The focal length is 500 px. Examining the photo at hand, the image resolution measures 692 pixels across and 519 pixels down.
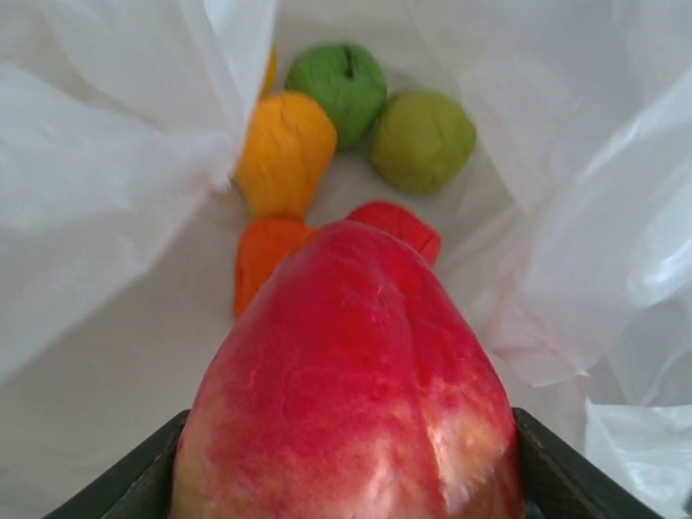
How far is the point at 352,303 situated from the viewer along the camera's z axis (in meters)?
0.082

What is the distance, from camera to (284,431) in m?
0.069

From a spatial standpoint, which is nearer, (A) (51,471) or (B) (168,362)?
(A) (51,471)

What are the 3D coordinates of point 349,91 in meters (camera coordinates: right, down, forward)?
(0.002, -0.110, 0.326)

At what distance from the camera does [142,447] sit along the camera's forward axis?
7.6 centimetres

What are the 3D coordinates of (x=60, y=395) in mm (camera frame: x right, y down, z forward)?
(-134, 64, 228)

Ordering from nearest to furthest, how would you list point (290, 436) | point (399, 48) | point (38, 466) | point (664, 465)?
point (290, 436)
point (38, 466)
point (664, 465)
point (399, 48)

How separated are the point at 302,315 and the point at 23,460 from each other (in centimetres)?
20.0

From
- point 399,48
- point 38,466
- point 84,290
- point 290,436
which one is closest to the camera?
point 290,436

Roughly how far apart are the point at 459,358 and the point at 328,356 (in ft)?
0.075

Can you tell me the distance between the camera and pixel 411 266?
9.8 cm

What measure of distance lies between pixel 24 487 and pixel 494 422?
0.709ft

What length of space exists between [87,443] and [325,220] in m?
0.188

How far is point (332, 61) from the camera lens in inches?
12.99

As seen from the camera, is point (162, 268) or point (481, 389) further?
point (162, 268)

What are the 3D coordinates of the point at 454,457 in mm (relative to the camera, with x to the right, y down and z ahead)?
(16, 29, 71)

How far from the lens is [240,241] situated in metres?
0.273

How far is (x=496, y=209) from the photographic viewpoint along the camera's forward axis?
0.398 meters

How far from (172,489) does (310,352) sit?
0.099 feet

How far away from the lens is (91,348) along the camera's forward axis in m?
0.244

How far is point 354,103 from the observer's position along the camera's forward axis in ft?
1.071

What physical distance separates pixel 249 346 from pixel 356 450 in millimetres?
25

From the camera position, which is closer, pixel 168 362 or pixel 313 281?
pixel 313 281
